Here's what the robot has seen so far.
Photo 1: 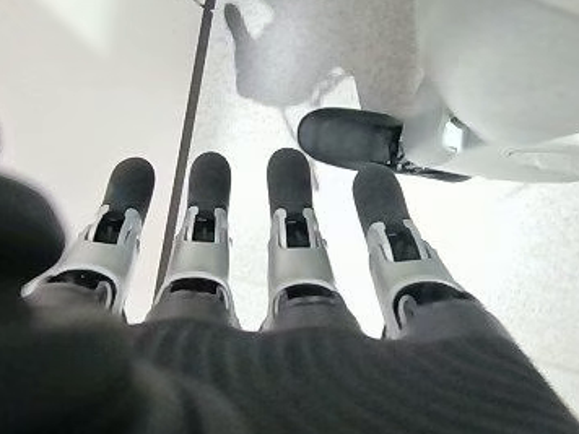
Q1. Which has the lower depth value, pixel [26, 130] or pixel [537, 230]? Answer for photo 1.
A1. Pixel [26, 130]

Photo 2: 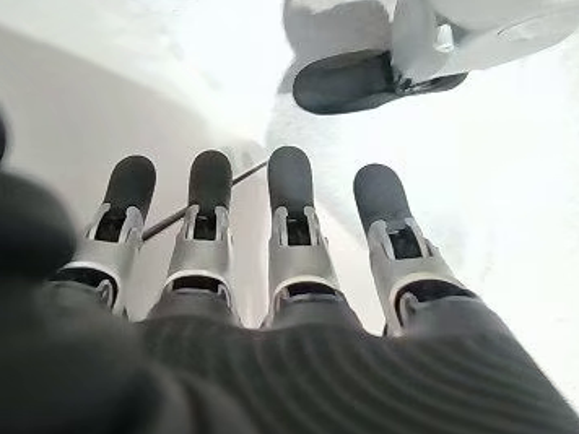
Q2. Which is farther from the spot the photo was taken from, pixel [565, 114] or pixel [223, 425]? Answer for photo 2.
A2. Pixel [565, 114]

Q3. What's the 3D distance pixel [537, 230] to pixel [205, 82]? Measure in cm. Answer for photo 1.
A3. Approx. 37.6 cm

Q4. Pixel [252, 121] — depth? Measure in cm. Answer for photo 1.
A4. Approx. 54.1 cm

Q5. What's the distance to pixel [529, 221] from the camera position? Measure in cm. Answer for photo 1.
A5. Approx. 52.9 cm

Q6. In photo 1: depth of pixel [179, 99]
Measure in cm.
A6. Approx. 44.6 cm

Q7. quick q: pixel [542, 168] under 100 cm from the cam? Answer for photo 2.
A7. Yep

